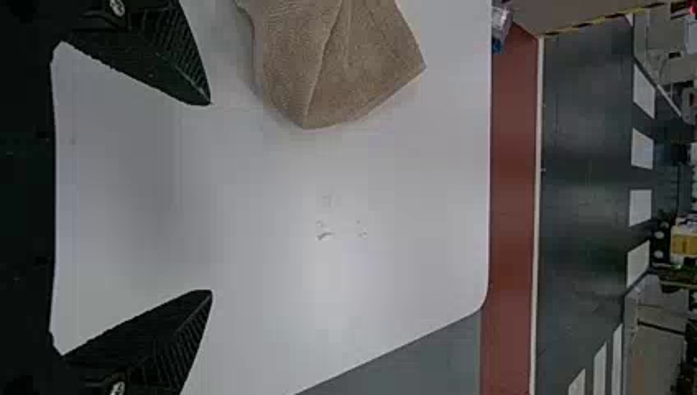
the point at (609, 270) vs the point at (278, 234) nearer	The point at (278, 234)
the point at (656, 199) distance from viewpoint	7.24m
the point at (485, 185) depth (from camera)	0.53m
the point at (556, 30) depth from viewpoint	2.55m
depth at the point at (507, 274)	2.49m
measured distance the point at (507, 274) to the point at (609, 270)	3.14m
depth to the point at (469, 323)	2.14m
